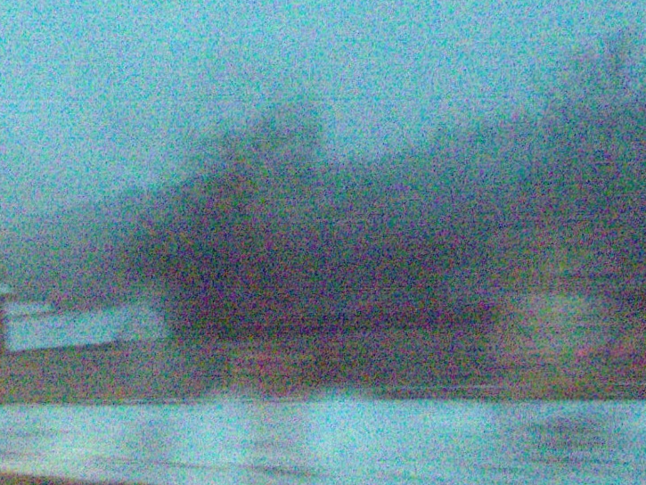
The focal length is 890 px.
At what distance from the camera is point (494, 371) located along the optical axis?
16399 mm

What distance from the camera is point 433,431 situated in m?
10.8

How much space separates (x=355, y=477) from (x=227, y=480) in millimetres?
1154

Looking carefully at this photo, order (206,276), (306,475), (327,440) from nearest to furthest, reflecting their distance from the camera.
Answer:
1. (306,475)
2. (327,440)
3. (206,276)

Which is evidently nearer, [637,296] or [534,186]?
[534,186]

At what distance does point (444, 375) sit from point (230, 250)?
13564 millimetres

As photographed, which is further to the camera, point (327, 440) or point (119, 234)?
point (119, 234)

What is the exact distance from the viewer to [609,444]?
9.19 metres

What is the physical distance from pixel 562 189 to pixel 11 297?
30588 mm

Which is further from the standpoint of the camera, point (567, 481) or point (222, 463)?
point (222, 463)

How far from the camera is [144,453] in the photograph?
32.0 feet

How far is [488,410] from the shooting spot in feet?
45.9

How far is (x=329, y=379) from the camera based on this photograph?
18368 mm

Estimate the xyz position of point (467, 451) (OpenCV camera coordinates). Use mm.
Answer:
(1402, 1991, 8798)

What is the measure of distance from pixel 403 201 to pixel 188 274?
10.1 meters

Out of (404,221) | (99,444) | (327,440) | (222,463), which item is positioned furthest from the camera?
(404,221)

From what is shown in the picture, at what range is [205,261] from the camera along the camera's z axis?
30101 mm

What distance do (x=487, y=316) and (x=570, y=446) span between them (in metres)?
7.82

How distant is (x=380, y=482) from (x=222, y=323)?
74.1ft

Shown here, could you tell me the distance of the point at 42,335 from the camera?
195 ft

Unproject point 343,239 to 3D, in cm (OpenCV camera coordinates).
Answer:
(68, -7, 3275)

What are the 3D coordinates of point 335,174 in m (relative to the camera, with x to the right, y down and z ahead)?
(0.35, -2.24, 31.53)

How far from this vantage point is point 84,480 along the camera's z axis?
838cm
